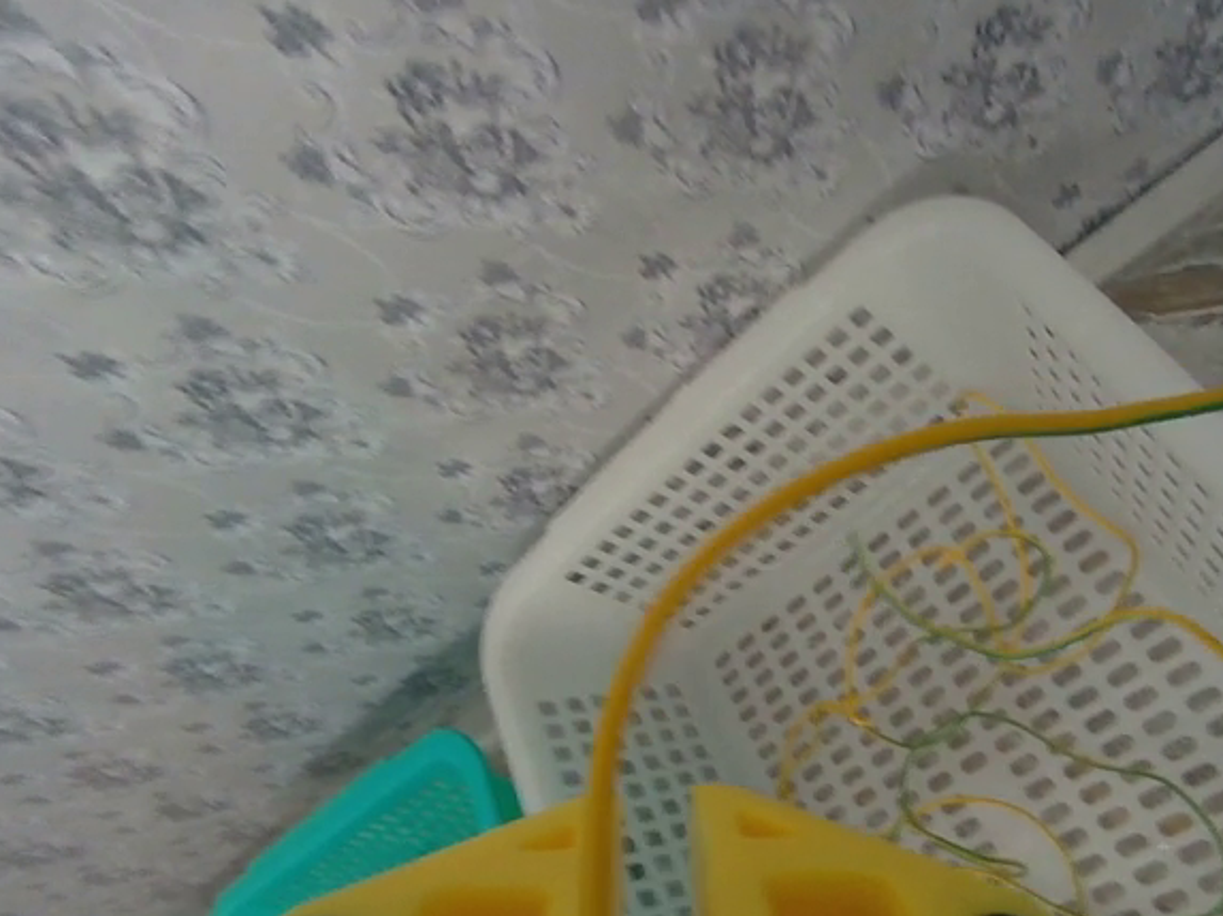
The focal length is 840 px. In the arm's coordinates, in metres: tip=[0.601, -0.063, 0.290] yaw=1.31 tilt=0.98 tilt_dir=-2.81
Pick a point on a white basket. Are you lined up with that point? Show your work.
White basket: pixel (946, 299)
Where the gripper would land if it went straight down: (1142, 789)
Gap right in the image: about -0.015 m
Gap up in the image: about 0.161 m
Image right, in the arm's axes = (cos(yaw), sin(yaw)) = (cos(1.31), sin(1.31)) = (0.258, 0.966)
Image up, in the arm's axes = (-sin(yaw), cos(yaw)) = (-0.966, 0.258)
Move = gap right * image right + gap up * image up = -0.015 * (0.258, 0.966) + 0.161 * (-0.966, 0.258) = (-0.159, 0.027) m
Goal = tip + move = (0.601, -0.063) + (-0.159, 0.027) = (0.442, -0.036) m
Length of the move = sqrt((-0.159)^2 + 0.027^2) = 0.161 m
Lined up (within 0.02 m)? 0.161 >= 0.02, so no
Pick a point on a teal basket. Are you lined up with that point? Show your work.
Teal basket: pixel (427, 799)
Where the gripper would land if it went straight down: (1142, 789)
Gap right in the image: about -0.296 m
Gap up in the image: about 0.002 m
Image right, in the arm's axes = (cos(yaw), sin(yaw)) = (cos(1.31), sin(1.31)) = (0.258, 0.966)
Image up, in the arm's axes = (-sin(yaw), cos(yaw)) = (-0.966, 0.258)
Move = gap right * image right + gap up * image up = -0.296 * (0.258, 0.966) + 0.002 * (-0.966, 0.258) = (-0.078, -0.285) m
Goal = tip + move = (0.601, -0.063) + (-0.078, -0.285) = (0.523, -0.348) m
Length of the move = sqrt((-0.078)^2 + (-0.285)^2) = 0.295 m
Lined up (within 0.02 m)? 0.295 >= 0.02, so no
